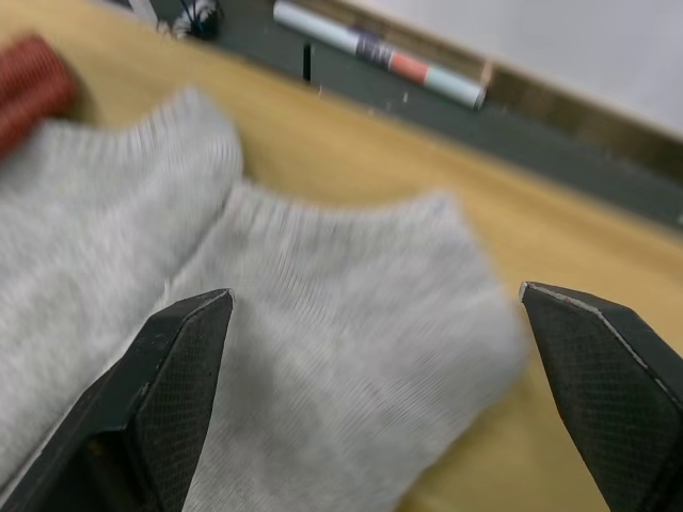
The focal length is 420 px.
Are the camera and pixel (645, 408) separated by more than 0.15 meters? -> no
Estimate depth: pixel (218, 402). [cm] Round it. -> around 10 centimeters
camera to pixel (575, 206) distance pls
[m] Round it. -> around 0.13 meters
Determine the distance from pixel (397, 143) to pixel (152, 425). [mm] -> around 119 millimeters
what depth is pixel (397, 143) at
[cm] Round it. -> around 15 centimeters
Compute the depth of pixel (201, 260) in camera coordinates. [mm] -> around 123 millimeters
